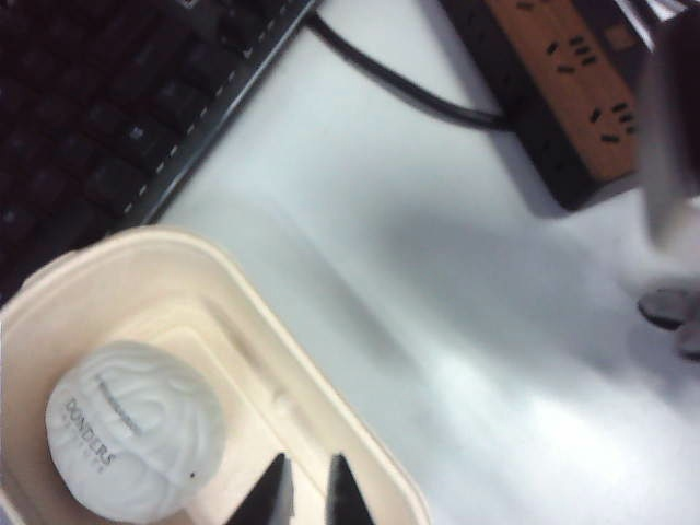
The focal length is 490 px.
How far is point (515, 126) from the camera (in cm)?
27.0
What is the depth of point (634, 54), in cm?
25.3
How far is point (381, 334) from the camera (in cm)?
24.4
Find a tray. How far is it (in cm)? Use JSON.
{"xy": [361, 461], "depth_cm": 19.7}
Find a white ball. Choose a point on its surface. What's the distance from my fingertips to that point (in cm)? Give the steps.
Where the fingertips would meet: at (310, 462), depth ≈ 9.5 cm
White ball: at (133, 442), depth ≈ 17.6 cm
Ahead = object depth − fingertip depth = 17.6 − 9.5 = 8.1 cm
Right of the fingertips ≈ -7.0 cm
Down from the fingertips ≈ 2.5 cm
Total distance = √(ahead² + right² + down²) = √(8.1² + (-7.0)² + 2.5²) = 11.0 cm
